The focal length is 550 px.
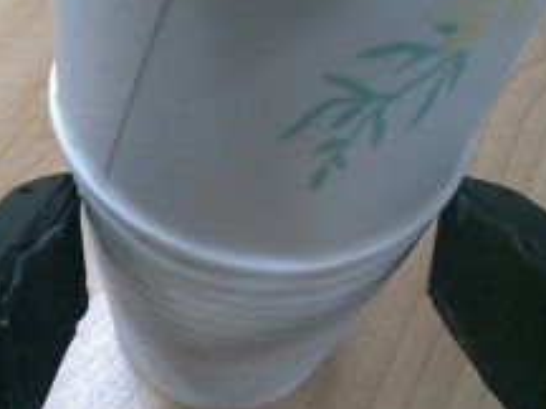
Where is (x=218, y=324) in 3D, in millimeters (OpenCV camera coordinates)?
(-11, 23, 106)

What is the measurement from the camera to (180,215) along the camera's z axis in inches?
2.94

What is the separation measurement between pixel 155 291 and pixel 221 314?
1.5 centimetres

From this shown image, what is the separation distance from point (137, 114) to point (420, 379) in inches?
5.67

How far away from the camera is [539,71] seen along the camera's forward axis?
10.28 inches

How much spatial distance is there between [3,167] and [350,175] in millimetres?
170

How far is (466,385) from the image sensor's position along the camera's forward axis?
0.178 m

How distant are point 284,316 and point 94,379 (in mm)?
88

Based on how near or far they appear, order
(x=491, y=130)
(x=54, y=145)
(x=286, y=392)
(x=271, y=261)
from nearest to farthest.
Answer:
1. (x=271, y=261)
2. (x=286, y=392)
3. (x=54, y=145)
4. (x=491, y=130)

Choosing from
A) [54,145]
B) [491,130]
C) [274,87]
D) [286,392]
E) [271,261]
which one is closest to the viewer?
[274,87]

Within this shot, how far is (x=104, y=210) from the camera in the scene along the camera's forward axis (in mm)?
82

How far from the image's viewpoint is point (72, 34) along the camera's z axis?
2.60 inches

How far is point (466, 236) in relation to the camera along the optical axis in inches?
3.78

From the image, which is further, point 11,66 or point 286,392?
point 11,66

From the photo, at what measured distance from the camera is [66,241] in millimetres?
89

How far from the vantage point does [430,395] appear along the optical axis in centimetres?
17.5

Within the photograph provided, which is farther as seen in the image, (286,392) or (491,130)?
(491,130)

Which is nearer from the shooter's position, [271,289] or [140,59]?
[140,59]

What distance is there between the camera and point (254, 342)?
0.370 ft

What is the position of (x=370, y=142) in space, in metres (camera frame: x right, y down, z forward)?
(0.011, -0.007, 0.064)

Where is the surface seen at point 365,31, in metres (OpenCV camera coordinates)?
(0.008, -0.016, 0.052)

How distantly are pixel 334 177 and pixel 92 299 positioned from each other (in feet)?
0.429
